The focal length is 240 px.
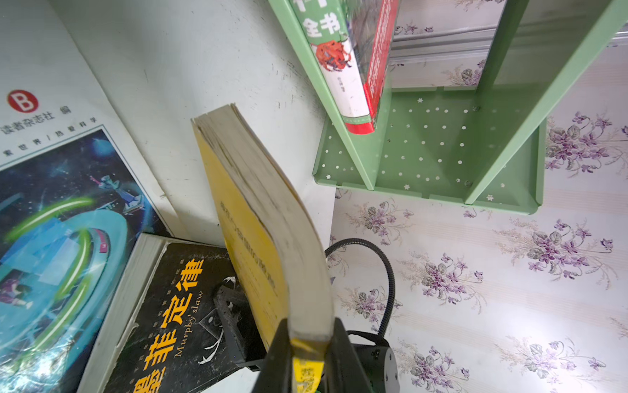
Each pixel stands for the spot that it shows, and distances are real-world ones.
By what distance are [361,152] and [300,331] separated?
26.5 cm

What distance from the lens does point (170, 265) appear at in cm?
19.1

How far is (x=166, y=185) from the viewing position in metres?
0.213

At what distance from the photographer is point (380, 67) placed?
23.1cm

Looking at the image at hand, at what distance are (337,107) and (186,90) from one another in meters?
0.140

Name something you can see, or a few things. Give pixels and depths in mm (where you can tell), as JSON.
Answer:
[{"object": "white-blue swirl book", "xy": [49, 224], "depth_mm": 144}, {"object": "red band", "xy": [360, 128]}]

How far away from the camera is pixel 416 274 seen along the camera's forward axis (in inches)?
25.17

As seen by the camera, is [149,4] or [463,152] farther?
[463,152]

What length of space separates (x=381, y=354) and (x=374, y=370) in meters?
0.019

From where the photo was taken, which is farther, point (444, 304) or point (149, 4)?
point (444, 304)

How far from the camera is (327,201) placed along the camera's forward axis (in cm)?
57.7

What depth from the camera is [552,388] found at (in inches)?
20.89

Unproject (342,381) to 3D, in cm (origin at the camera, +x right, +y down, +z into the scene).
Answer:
(0.7, 4.5, 6.3)

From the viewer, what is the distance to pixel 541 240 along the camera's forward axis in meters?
0.533

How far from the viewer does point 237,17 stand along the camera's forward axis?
0.851 ft

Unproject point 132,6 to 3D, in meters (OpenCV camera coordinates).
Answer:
(-0.132, -0.130, 0.171)

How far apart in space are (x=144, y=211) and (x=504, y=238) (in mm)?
691

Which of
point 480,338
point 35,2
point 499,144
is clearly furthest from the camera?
point 480,338
